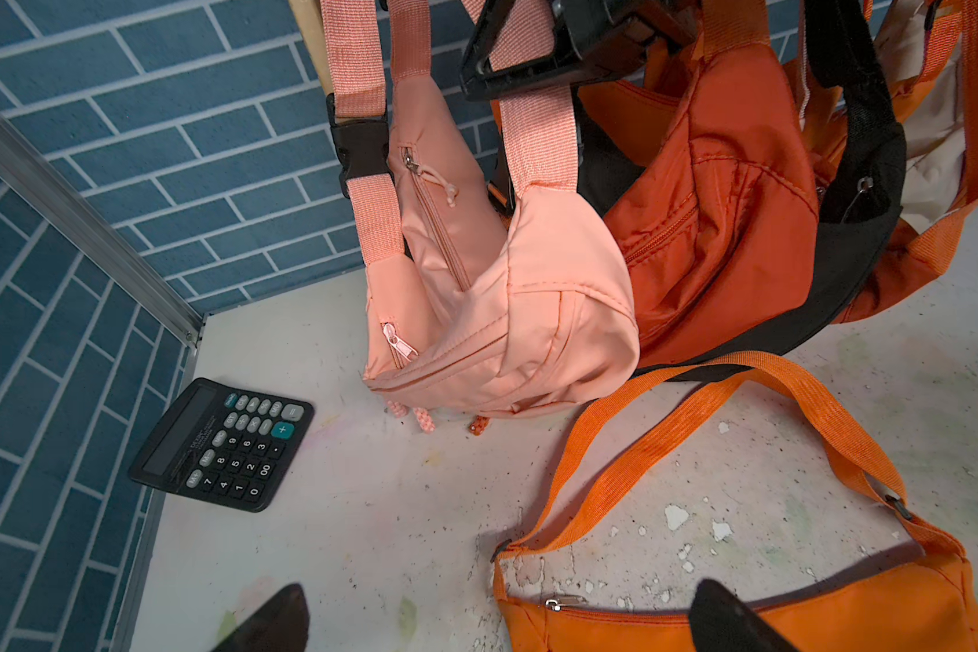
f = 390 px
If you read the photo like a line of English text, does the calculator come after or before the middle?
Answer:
Before.
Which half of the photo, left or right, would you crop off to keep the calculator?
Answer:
Right.
